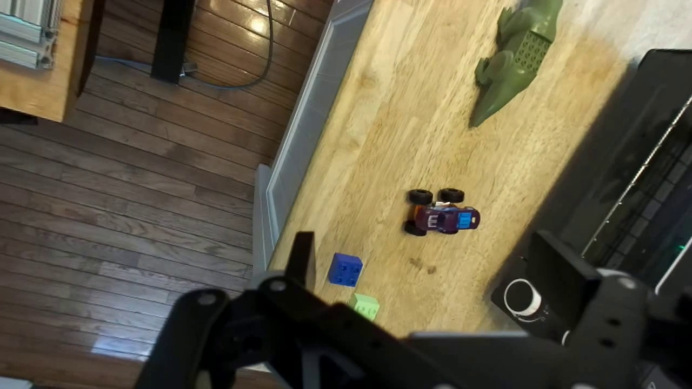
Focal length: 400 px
<question>Suppose the green dinosaur toy @ (527, 26) and the blue lego block @ (347, 265) swapped positions. From the camera's view, which side of the green dinosaur toy @ (527, 26) would the blue lego block @ (347, 265) sit on, left or right?</question>
<answer>right</answer>
<question>Sweeping your eyes across this photo in one direction, from which side, right or left, should you start so that the green dinosaur toy @ (527, 26) is seen before the blue lego block @ (347, 265)?</question>
<answer>right</answer>
